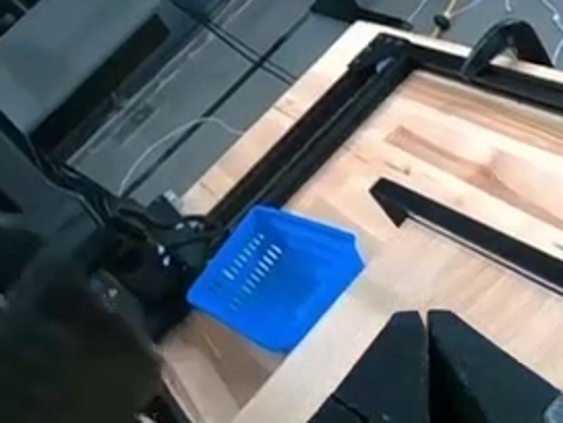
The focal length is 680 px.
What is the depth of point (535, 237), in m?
0.534
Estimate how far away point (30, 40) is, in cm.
132.7
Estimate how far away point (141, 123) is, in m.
3.558
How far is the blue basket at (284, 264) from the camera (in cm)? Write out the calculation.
Real size ≈ 12.7 cm
Edge pixels: (236, 331), (319, 222)
Size in pixels = √((319 - 236)² + (331 - 222)²) = 137 px
Distance = focal length · real size / size in pixels = 680 · 12.7 / 137 = 63.0 cm
